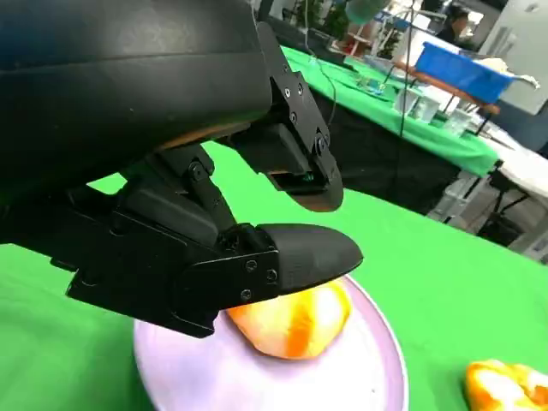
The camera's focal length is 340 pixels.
What's the camera's distance to the plate at (368,377)?
(A) 25.2 cm
(B) 11.8 cm
(C) 115.3 cm
(D) 53.9 cm
-> (A)
Could you estimate how far point (515,362) is from the camera?
(A) 21.2 cm
(B) 13.2 cm
(C) 33.9 cm
(D) 54.2 cm
-> (C)
What is the distance between the camera and point (531,217)?
(A) 129.0 cm
(B) 264.5 cm
(C) 542.5 cm
(D) 62.9 cm
-> (B)
Which has more distance from the camera: the bread at (291,321) or point (460,366)?
(A) the bread at (291,321)
(B) point (460,366)
-> (B)
What distance separates point (235,349) from the camera?
(A) 8.9 cm
(B) 5.5 cm
(C) 23.6 cm
(D) 14.5 cm
-> (C)
how far is it the plate at (368,377) to point (531,217)
(A) 653.6 cm
(B) 307.9 cm
-> (B)
Work out whether point (41,395) or point (356,15) is the more distant one.
(A) point (41,395)
(B) point (356,15)
-> (B)
How far away from the viewer does point (400,396) sit?
(A) 33.0 cm
(B) 23.1 cm
-> (B)
